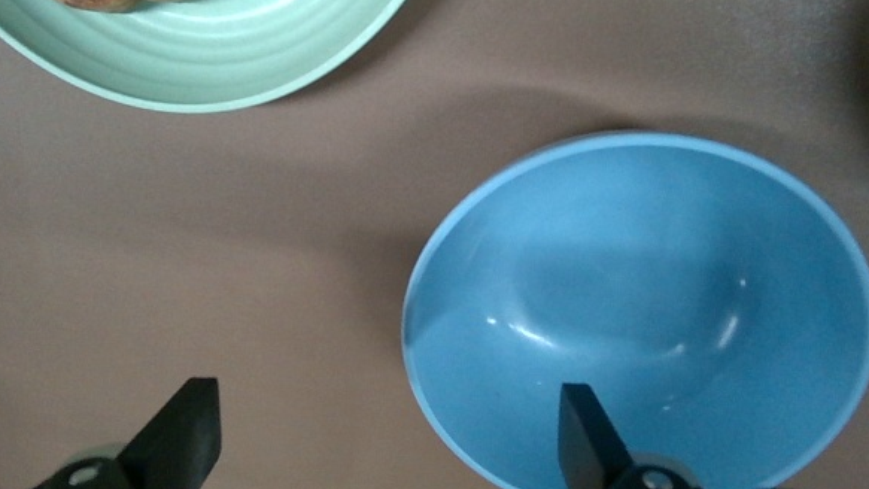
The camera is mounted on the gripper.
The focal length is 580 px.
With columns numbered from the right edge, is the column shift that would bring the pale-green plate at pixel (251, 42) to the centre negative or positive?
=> negative
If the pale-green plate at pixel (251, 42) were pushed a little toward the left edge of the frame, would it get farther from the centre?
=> yes
